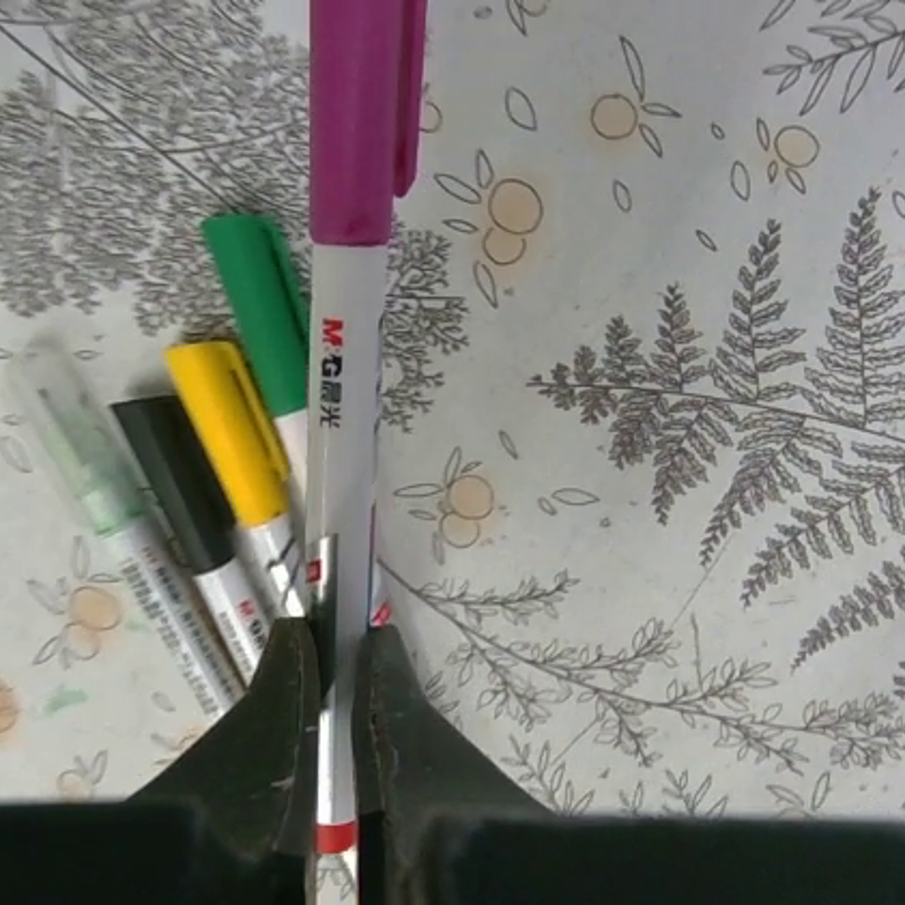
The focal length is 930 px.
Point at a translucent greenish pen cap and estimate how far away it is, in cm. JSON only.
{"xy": [52, 398], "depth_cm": 20.4}
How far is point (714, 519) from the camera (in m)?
0.194
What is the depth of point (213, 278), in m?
0.198
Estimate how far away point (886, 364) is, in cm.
17.9
